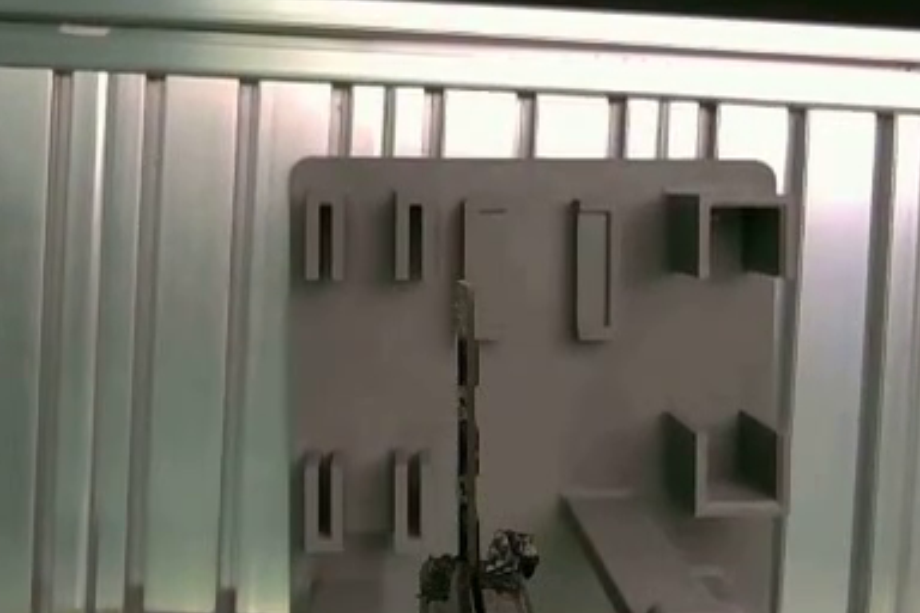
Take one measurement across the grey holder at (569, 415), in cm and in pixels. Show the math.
Actual span ~ 19.8 cm
Edges: (293, 423), (772, 423)
Span in pixels = 772 - 293 = 479 px
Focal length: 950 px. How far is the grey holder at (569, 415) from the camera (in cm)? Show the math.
Depth = focal length * actual span / span in pixels = 950 * 19.8 / 479 = 39.3 cm
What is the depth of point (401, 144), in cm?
40.4
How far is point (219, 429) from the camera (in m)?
0.405
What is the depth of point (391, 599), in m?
0.402
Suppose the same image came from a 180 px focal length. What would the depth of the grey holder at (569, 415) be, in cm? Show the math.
Depth = focal length * actual span / span in pixels = 180 * 19.8 / 479 = 7.4 cm
